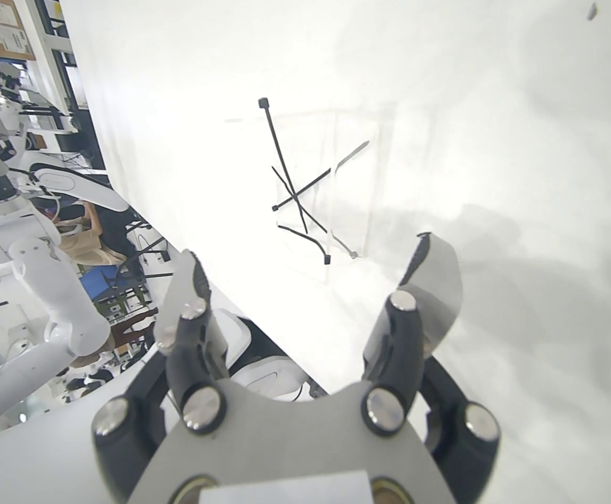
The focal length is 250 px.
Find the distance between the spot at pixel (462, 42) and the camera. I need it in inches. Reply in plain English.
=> The camera is separated from the spot at pixel (462, 42) by 3.8 in.
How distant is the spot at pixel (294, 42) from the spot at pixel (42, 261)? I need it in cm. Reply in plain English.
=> The Euclidean distance from the spot at pixel (42, 261) to the spot at pixel (294, 42) measures 65.0 cm.
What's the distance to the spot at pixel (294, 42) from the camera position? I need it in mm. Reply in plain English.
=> From the viewpoint of this photo, the spot at pixel (294, 42) is 148 mm away.
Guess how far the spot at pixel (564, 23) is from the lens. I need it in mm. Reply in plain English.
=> The camera sees the spot at pixel (564, 23) at a depth of 78 mm.
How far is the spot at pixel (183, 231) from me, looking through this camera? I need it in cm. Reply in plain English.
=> The distance between the lens and the spot at pixel (183, 231) is 37.7 cm.
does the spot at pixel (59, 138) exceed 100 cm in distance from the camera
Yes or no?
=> Yes
